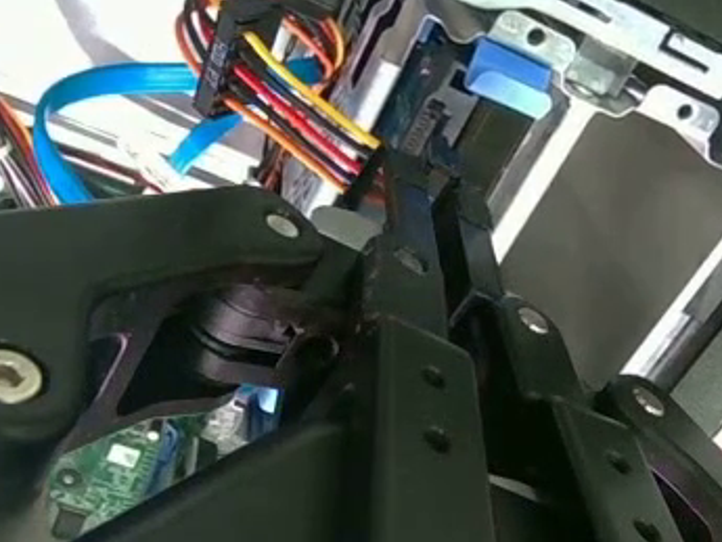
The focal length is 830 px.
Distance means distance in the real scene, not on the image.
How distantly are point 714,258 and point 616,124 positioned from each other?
0.110 metres

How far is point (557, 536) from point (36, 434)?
53 millimetres

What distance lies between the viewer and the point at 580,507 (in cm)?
8.5

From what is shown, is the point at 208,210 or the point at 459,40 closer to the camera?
the point at 208,210

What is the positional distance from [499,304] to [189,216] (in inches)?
1.98

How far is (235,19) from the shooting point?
16.5 centimetres

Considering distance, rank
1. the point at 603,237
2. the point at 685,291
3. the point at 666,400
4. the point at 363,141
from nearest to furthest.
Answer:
1. the point at 666,400
2. the point at 363,141
3. the point at 685,291
4. the point at 603,237

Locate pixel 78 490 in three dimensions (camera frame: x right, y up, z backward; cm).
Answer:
(-13.7, -10.7, -40.5)

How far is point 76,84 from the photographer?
176 millimetres

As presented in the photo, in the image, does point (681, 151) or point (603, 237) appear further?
point (603, 237)

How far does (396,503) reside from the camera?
0.072 meters

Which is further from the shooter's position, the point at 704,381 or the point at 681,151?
the point at 681,151

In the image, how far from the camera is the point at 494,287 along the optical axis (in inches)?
5.29

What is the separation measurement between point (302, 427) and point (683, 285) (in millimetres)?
125

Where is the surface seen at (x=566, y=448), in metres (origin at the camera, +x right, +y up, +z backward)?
(0.023, -0.020, -0.093)

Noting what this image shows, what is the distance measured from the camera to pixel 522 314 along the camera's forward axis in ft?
0.410

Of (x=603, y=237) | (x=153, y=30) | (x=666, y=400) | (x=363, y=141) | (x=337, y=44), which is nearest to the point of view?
(x=666, y=400)

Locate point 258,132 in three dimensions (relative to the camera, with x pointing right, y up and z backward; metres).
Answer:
(-0.041, 0.055, -0.332)

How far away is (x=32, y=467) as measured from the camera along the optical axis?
69 millimetres

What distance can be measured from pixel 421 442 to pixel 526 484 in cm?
2.3

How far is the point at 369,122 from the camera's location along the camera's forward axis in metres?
0.178

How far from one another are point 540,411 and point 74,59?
0.267 m

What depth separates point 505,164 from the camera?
0.178 meters
